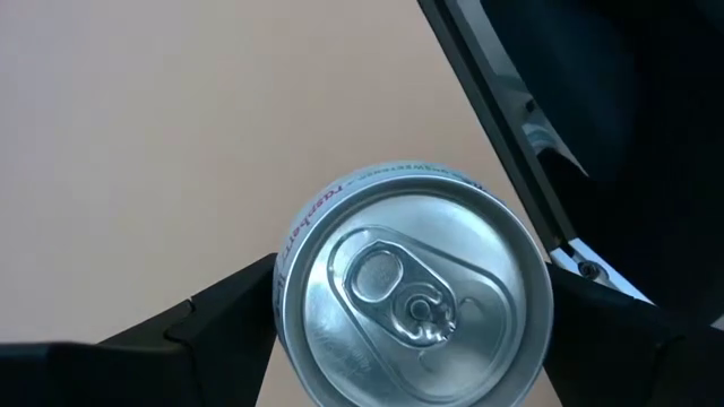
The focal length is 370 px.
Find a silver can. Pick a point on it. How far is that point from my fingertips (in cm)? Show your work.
Where the fingertips would meet: pixel (399, 271), depth ≈ 11.0 cm
Silver can: pixel (413, 295), depth ≈ 7.8 cm
Forward = object depth − fingertip depth = 7.8 − 11.0 = -3.2 cm
Right of the fingertips ≈ 0.0 cm
Down from the fingertips ≈ 0.0 cm
Distance = √(forward² + right² + down²) = √((-3.2)² + 0.0² + 0.0²) = 3.2 cm
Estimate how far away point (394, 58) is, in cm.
22.8
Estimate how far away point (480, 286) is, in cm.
7.9
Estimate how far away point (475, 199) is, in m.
0.079
